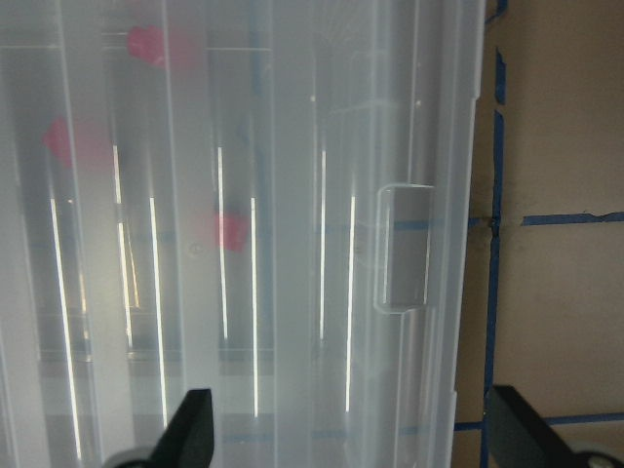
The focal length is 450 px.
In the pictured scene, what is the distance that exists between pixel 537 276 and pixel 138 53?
1.459 ft

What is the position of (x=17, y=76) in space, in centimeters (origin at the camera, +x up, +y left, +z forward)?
(12.2, 23.7, 35.2)

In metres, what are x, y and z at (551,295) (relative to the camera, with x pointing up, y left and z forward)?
(-0.071, -0.256, 0.493)

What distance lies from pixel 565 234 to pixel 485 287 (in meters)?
0.101

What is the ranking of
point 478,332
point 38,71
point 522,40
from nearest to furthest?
point 38,71 → point 522,40 → point 478,332

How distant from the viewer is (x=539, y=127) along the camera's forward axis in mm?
458

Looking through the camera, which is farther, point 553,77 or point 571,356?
point 571,356

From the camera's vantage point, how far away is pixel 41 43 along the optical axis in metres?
0.350

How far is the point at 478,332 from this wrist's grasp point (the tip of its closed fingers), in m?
0.381

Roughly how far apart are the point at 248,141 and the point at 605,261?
1.322ft

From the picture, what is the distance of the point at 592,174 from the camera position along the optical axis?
46.9 centimetres

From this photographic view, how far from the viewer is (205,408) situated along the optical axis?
136mm

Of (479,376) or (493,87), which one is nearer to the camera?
(493,87)

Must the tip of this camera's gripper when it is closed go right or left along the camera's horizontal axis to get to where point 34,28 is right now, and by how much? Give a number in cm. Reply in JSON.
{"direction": "left", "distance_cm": 23.2}

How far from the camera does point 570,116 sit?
1.498ft

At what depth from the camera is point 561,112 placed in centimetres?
45.5

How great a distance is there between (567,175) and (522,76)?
11.3 centimetres

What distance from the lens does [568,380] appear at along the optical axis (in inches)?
20.22

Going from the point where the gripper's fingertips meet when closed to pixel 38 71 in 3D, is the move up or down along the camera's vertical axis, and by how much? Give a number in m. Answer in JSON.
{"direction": "up", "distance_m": 0.185}

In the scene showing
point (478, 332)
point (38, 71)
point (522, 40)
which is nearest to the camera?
point (38, 71)

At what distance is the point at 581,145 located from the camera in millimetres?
463

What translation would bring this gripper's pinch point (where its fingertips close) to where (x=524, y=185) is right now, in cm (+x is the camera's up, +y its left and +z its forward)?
(10.7, -20.4, 30.9)

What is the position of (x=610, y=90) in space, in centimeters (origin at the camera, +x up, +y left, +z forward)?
(14.2, -29.6, 45.3)

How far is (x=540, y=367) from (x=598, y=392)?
0.260ft

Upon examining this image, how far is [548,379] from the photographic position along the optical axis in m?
0.512

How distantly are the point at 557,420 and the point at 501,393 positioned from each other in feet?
1.569
